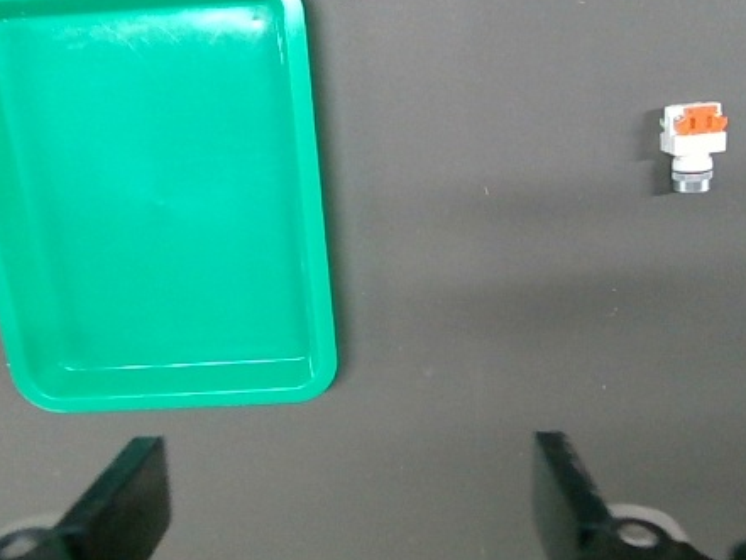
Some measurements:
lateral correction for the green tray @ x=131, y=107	Left
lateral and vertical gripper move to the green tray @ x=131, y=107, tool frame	0.189 m to the left; 0.127 m up
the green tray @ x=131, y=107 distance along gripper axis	0.341 m
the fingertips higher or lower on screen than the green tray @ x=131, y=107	Lower
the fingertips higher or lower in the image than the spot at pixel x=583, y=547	Higher
